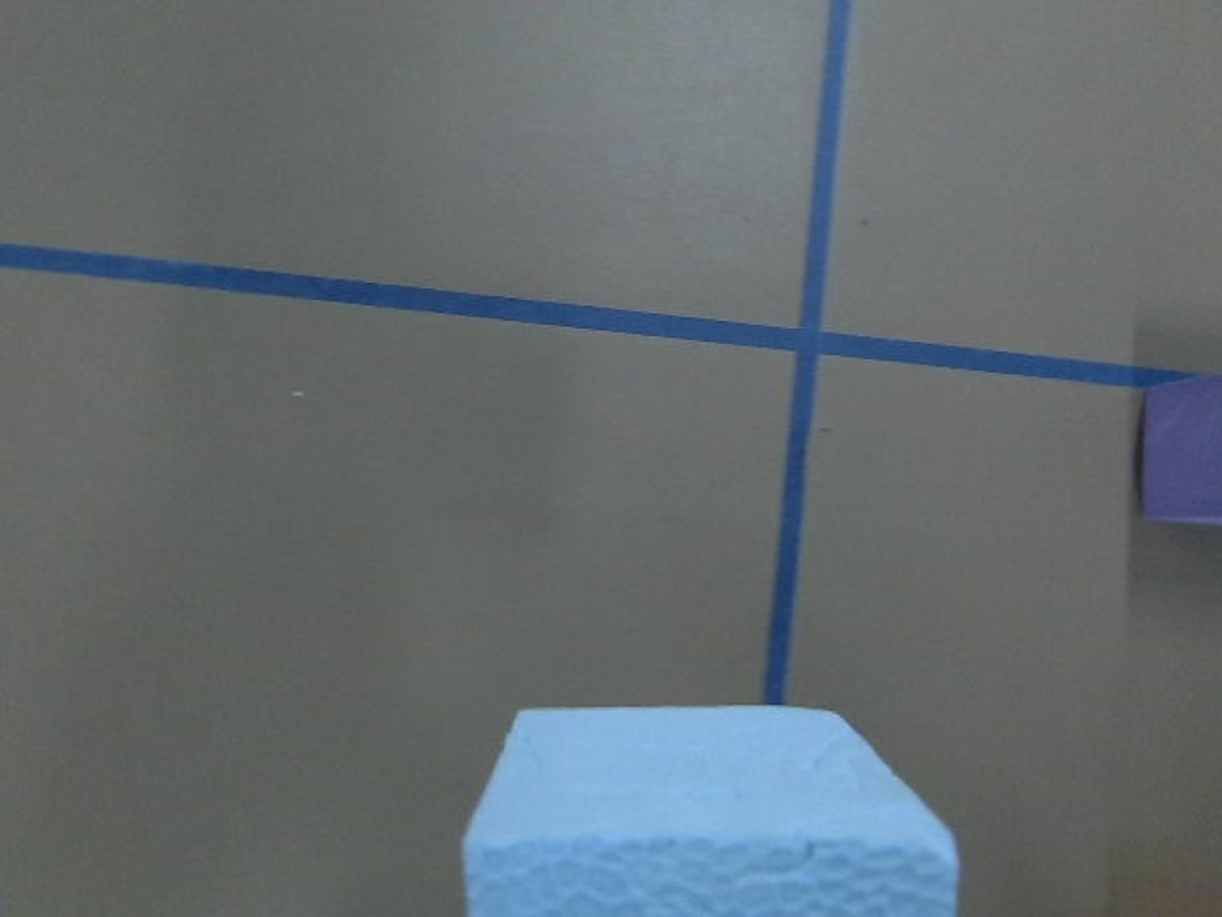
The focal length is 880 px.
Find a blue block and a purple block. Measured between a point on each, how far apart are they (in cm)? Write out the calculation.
Blue block: pixel (634, 810), depth ~ 11.7 cm
Purple block: pixel (1180, 467), depth ~ 39.9 cm
Offset across the image ~ 25.9 cm
Depth offset = 39.9 - 11.7 = 28.2 cm
Straight-line distance = sqrt(offset across the image**2 + depth offset**2) = sqrt(25.9**2 + 28.2**2) = 38.3 cm
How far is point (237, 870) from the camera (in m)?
0.355
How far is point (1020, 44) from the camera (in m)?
0.419
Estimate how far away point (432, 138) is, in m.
0.388
